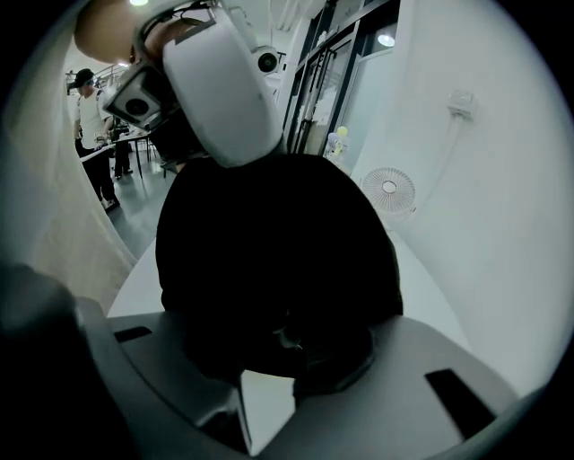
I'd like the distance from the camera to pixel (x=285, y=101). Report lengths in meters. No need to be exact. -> Roughly 2.6 meters.
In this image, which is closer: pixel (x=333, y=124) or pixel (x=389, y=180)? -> Pixel (x=389, y=180).
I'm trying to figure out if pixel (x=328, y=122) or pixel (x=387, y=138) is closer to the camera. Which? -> Pixel (x=387, y=138).
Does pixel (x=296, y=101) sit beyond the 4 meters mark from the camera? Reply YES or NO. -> NO.
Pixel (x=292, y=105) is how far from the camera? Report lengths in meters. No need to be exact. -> Roughly 2.5 meters.
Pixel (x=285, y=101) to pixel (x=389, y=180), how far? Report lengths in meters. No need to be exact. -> Roughly 3.8 meters.
